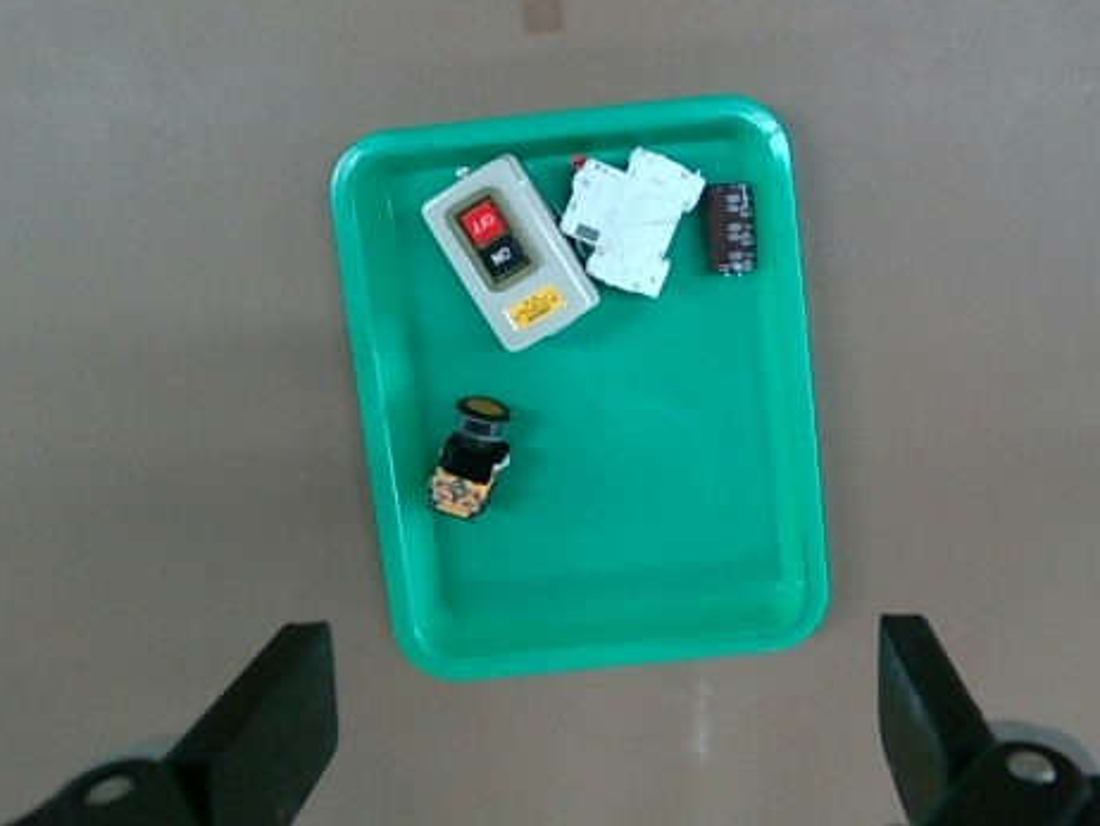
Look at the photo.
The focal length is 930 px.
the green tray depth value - 22.5 inches.
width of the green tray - 10.3 inches.
